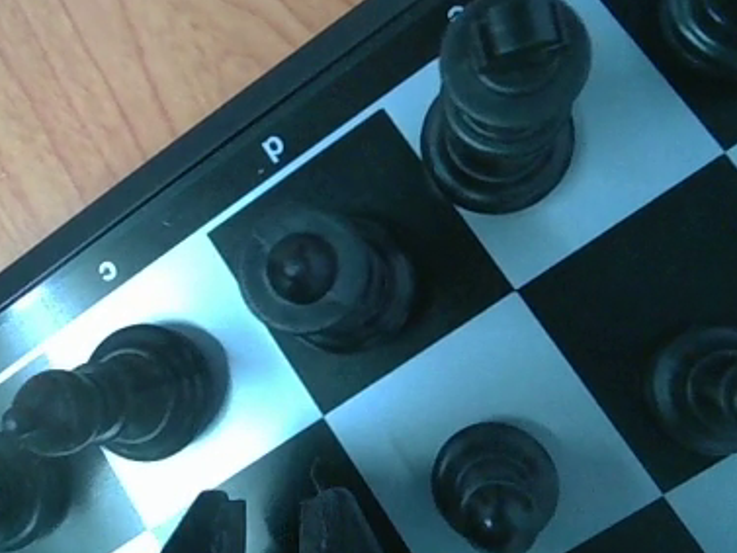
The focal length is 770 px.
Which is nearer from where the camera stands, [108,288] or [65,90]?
[108,288]

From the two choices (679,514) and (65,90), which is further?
(65,90)

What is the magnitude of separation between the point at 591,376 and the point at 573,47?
0.050 meters

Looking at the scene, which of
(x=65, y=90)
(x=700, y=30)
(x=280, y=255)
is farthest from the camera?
(x=65, y=90)

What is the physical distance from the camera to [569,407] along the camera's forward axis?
0.342 ft

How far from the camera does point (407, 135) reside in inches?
4.27

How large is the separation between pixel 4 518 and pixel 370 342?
5.6 cm

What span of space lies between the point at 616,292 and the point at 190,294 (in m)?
0.059

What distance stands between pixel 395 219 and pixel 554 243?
2.1 centimetres

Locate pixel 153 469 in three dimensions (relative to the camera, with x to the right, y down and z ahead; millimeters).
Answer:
(-32, 29, 110)

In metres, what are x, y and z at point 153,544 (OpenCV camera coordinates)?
(-0.032, 0.039, 0.110)

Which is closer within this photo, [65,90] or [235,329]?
[235,329]

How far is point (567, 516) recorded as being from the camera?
103 mm

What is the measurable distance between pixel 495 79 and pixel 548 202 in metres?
0.041

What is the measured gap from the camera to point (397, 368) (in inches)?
4.21

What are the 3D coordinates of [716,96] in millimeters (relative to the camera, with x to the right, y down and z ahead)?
(44, -23, 104)

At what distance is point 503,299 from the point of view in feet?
0.348

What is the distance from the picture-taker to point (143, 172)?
0.113 metres

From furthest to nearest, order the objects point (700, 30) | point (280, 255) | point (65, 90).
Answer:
point (65, 90), point (700, 30), point (280, 255)

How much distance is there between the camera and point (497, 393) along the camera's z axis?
105 millimetres

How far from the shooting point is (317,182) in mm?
110

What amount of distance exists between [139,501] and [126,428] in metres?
0.022

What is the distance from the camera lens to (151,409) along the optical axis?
0.097 m
